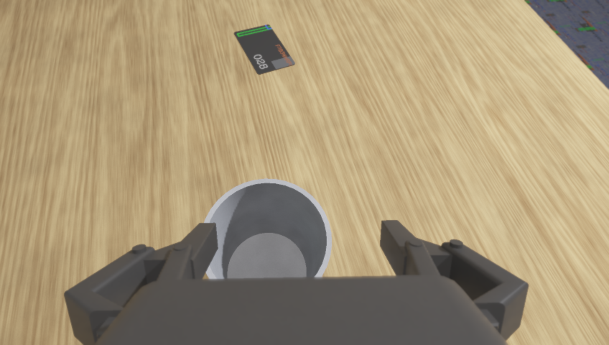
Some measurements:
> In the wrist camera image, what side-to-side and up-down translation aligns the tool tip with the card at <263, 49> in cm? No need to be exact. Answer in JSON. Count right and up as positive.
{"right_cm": -5, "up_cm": 12}
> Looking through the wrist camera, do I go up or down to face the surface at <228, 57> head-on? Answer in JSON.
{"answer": "up"}
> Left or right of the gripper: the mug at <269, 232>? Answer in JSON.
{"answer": "left"}
